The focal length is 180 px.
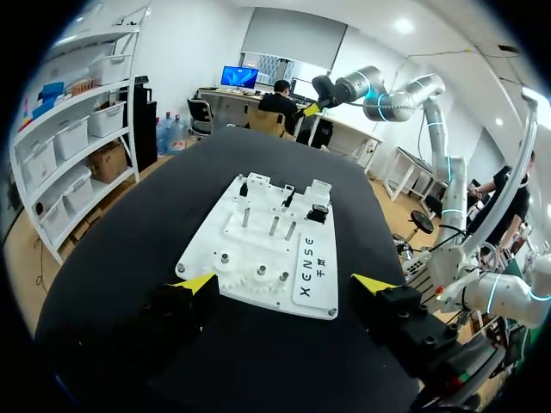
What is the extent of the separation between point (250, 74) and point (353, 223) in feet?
9.69

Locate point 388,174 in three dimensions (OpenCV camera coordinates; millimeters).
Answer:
(1884, -651, 2830)

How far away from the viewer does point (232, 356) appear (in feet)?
0.52

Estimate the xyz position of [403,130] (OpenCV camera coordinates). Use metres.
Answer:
(2.158, -1.448, 2.523)

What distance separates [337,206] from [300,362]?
1.287ft

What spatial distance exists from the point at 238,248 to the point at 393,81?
141.13 inches

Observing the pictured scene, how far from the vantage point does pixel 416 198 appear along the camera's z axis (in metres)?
3.12

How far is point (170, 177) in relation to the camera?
38.5cm

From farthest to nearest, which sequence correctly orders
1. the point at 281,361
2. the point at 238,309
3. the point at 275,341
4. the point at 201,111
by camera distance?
the point at 201,111 → the point at 238,309 → the point at 275,341 → the point at 281,361

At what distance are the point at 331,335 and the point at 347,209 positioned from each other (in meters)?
0.35

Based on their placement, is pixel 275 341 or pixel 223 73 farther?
pixel 223 73

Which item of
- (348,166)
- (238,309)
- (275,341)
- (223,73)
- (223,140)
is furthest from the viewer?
(223,73)

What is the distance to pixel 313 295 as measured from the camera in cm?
24.9

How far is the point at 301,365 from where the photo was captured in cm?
16.6

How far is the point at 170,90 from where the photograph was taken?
5.141 feet

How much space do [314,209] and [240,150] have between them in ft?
1.28

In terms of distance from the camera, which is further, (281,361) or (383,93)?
(383,93)

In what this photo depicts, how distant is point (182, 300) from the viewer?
0.205 ft

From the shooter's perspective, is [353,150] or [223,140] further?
[353,150]

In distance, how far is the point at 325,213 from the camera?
0.36 metres

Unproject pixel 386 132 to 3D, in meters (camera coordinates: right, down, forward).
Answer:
(1.821, -1.382, 2.650)

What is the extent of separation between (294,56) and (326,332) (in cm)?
363.2

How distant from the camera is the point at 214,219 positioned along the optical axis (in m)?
0.32
